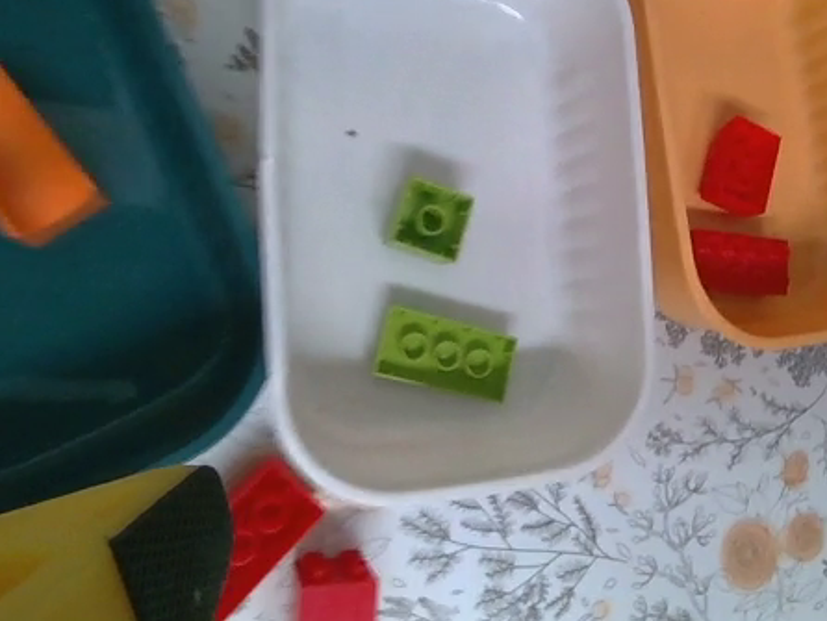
Operator: Would you need to subtract from the orange lego @ column 12, row 158's x-coordinate to reach the centre's x?
Robot: No
Operator: Suppose a drawer is sized exactly for the white container @ column 447, row 36. Could the green lego @ column 427, row 351 go in it?
Robot: Yes
Operator: Would it be a mistake to say the green lego @ column 427, row 351 is smaller than the white container @ column 447, row 36?
Robot: No
Operator: To reach the teal container @ column 97, row 351 from the image centre, should the gripper move away from or towards the image's left edge?
Robot: Towards
